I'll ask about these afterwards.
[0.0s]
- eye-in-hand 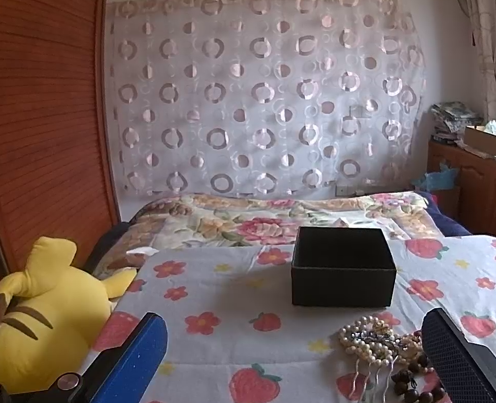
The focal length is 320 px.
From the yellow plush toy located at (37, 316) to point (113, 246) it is 0.60 metres.
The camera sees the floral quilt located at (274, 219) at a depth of 1.37 metres.
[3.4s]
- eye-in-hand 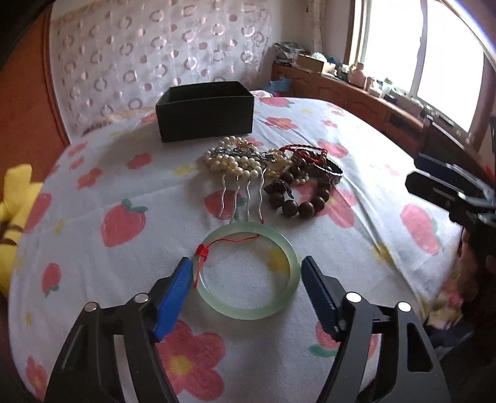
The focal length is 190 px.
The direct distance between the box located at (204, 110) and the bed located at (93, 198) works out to 0.17 metres.
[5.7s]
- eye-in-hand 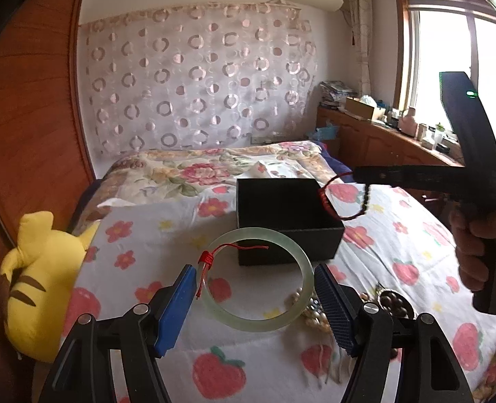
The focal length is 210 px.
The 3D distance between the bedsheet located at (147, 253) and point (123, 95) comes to 1.94 metres.
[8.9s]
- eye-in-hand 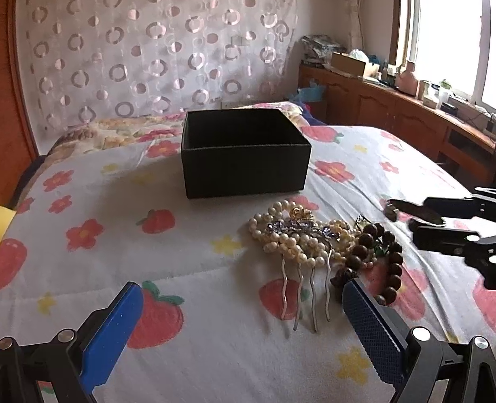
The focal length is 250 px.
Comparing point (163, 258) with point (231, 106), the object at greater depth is point (231, 106).
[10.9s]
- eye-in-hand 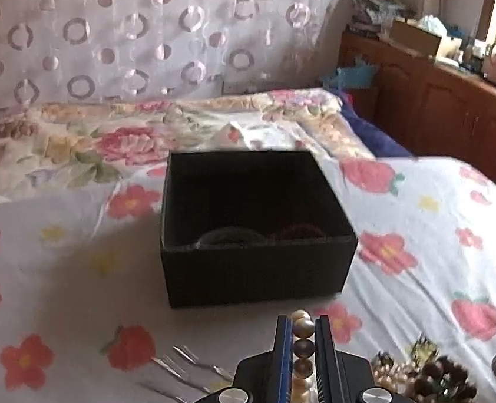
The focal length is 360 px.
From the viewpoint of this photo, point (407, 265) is 0.29 metres away.
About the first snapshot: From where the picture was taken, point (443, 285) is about 0.38 metres away.
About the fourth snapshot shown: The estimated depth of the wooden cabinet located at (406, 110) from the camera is 1.20 metres.
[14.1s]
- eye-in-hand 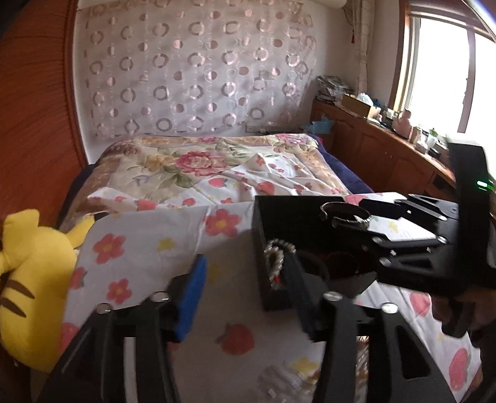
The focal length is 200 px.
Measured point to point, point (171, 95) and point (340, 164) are 1.55 metres apart.
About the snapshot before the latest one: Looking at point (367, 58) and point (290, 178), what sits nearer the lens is point (290, 178).
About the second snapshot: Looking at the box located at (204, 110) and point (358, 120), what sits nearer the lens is the box located at (204, 110).
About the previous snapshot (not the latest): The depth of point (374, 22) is 1.87 metres.
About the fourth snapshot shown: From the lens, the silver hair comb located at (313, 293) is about 0.17 metres away.
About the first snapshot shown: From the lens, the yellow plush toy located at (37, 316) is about 0.50 metres away.
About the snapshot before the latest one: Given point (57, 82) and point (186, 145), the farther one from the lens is point (57, 82).
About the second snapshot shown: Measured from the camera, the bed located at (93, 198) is 0.16 metres away.
